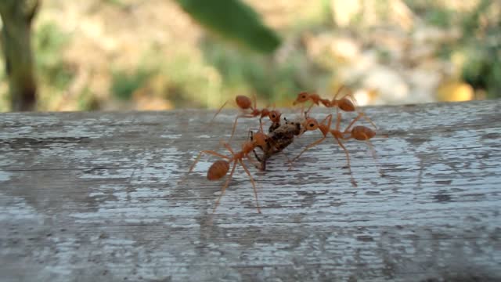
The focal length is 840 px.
The red ant near column 337, row 134 is at a depth of 0.10 metres.
Of the ant near column 331, row 103 and the spot at column 264, row 200, the more remote from the camera is the ant near column 331, row 103.
Straight-line distance, the spot at column 30, row 151 to the spot at column 320, row 168: 0.03 metres.
In this image, the depth of the spot at column 320, row 168 is roughly 0.09 metres.
The z-distance from the camera to the spot at column 459, row 209 is 0.08 metres.
In camera coordinates, the spot at column 30, row 151 has a depth of 0.10 metres.
The real-world distance between the ant near column 331, row 103 and the spot at column 264, row 200 is approximately 0.03 metres.
The distance from the red ant near column 337, row 134 to the spot at column 459, row 209 is 0.02 metres.
